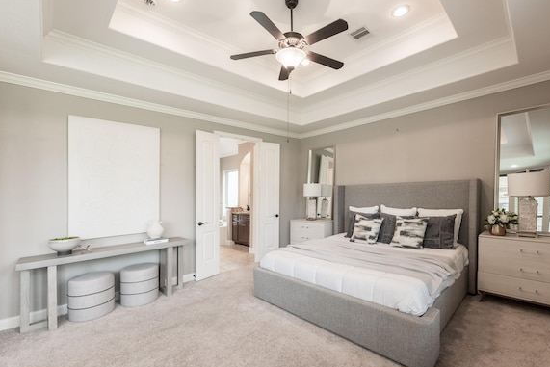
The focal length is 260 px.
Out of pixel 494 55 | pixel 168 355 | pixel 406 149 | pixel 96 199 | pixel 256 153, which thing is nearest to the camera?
pixel 168 355

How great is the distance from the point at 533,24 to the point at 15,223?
205 inches

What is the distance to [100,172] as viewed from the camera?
130 inches

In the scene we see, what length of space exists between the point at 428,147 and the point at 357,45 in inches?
71.6

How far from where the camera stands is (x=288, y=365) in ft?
6.55

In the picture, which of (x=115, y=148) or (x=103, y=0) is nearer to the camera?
(x=103, y=0)

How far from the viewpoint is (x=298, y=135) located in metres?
5.68

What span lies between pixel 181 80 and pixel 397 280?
3413 mm

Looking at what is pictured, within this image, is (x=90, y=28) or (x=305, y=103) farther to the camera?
(x=305, y=103)

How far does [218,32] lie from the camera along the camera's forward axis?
301 cm

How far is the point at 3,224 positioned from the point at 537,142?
604 centimetres

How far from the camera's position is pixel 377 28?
2866mm

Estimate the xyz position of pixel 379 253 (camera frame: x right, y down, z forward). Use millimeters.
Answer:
(1207, 814, 2919)

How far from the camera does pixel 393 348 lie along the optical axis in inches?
77.2

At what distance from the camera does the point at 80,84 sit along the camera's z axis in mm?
3109

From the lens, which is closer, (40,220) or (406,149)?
(40,220)

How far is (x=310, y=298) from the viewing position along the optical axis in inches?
101

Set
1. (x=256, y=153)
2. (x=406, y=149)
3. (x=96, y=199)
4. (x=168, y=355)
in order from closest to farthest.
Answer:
(x=168, y=355) → (x=96, y=199) → (x=406, y=149) → (x=256, y=153)

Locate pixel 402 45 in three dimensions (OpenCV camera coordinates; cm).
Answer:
(152, -164, 303)

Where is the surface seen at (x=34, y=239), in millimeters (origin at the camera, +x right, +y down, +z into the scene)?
(-2622, 614, 2923)

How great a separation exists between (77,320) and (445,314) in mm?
3725

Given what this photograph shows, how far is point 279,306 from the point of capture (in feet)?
9.57

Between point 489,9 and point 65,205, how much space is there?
15.6ft
